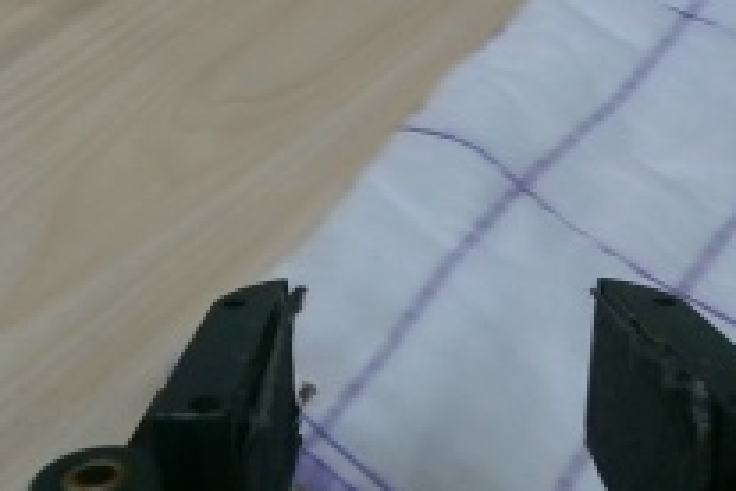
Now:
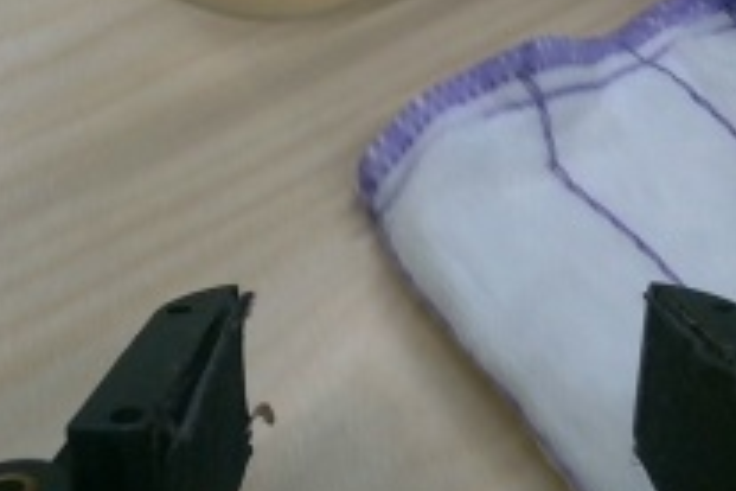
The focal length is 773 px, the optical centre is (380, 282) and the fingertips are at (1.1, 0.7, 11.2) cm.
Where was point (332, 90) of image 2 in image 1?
[108, 8]
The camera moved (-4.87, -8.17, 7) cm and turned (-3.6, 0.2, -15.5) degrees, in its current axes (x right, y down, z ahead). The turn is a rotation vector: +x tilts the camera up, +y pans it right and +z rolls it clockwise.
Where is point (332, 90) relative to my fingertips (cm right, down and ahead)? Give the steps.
In image 1: (108, 8)
Lens distortion: small
With the camera's turn undone = (108, 8) rotated by (3.6, -0.2, 15.5) degrees = (190, -113)
Disparity in y = -113 - 90 = -203 px
Pixels from centre = -113 - 282 = -395 px
Depth = (focal length × move down - pixels from centre × move ahead) / disparity = (773 × (-8.17) - (-395) × 7) / (-203) = (-6315.41 - (-2765)) / (-203) = -3550.41 / (-203) = 17.5 cm
Right of the camera = (x - centre x) × depth / focal length = (332 - 380) × 17.5 / 773 = -1.1 cm
Down from the camera = (y - centre y) × depth / focal length = (90 - 282) × 17.5 / 773 = -4.3 cm
Offset = (right, down, depth) - fingertips = (-1.1, -4.3, 17.5) - (1.1, 0.7, 11.2) = (-2.2, -5.0, 6.3) cm
Between the fingers? no
